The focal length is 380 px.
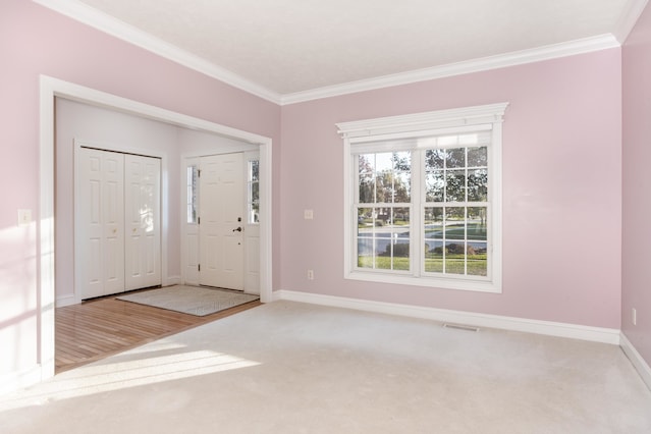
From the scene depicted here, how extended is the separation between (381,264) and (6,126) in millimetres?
3866

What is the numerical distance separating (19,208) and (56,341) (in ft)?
5.34

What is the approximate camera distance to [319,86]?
4.83 metres

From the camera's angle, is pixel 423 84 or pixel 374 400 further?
pixel 423 84

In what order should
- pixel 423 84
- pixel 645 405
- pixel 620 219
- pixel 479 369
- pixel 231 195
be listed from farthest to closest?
pixel 231 195
pixel 423 84
pixel 620 219
pixel 479 369
pixel 645 405

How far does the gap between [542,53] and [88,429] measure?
480 centimetres

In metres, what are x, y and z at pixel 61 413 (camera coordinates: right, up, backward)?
(-1.63, -1.21, -2.32)

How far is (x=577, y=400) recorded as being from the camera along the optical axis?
245 centimetres

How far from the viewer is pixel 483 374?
284 centimetres

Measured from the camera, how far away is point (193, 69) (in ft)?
13.0

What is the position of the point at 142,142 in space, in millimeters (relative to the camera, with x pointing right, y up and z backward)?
(-2909, 1188, -5963)

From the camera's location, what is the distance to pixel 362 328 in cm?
399

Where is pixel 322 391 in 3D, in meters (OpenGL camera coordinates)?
(-0.02, -1.21, -2.59)

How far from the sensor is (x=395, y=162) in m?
4.69

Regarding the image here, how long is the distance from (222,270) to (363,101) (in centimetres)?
341

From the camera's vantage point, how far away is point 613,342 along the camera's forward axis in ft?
11.4

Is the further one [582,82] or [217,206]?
[217,206]

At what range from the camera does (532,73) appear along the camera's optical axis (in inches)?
151

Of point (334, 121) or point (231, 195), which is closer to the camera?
point (334, 121)

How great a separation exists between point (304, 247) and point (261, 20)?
9.55ft

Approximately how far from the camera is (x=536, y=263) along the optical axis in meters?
3.82

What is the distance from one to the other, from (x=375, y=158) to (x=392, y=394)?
3.02m

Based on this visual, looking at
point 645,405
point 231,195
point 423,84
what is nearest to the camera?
point 645,405
